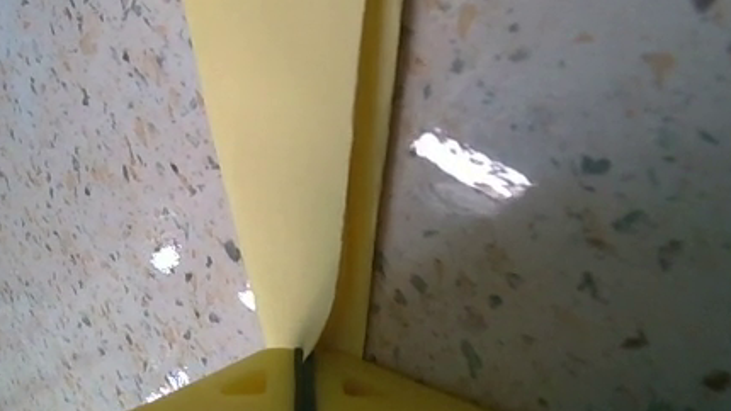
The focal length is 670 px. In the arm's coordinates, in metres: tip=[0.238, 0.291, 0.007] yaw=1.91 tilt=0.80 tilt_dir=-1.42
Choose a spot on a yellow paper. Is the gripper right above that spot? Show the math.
Yellow paper: at (286, 65)
Where the gripper would land: (321, 376)
Error right in the picture ~ -0.003 m
Error up in the picture ~ 0.046 m
Picture right, in the arm's axes = (cos(yaw), sin(yaw)) = (cos(1.91), sin(1.91)) = (-0.333, 0.943)
Picture up, in the arm's axes = (-sin(yaw), cos(yaw)) = (-0.943, -0.333)
Move = error right * picture right + error up * picture up = -0.003 * (-0.333, 0.943) + 0.046 * (-0.943, -0.333) = (-0.042, -0.018) m
New position = tip + move = (0.238, 0.291) + (-0.042, -0.018) = (0.196, 0.273) m
Length of the move = sqrt((-0.042)**2 + (-0.018)**2) = 0.046 m
Lined up (within 0.02 m)? 0.046 >= 0.02, so no
